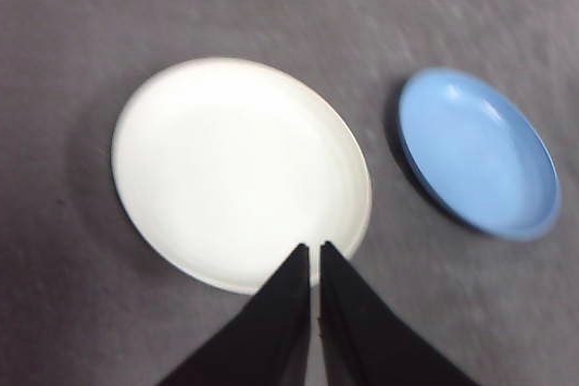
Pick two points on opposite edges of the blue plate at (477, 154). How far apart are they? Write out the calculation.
True size ≈ 20.3 cm
Opposite edges: (406, 83), (550, 227)
Size in pixels = sqrt((550 - 406)^2 + (227 - 83)^2) = 204 px
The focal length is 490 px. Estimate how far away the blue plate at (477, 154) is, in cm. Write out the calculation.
Depth = focal length * true size / size in pixels = 490 * 20.3 / 204 = 48.8 cm
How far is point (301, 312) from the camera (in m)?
0.099
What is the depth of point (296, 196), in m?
0.403
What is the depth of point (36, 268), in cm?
29.7
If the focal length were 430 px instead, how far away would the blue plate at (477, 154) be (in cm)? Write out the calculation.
Depth = focal length * true size / size in pixels = 430 * 20.3 / 204 = 42.8 cm
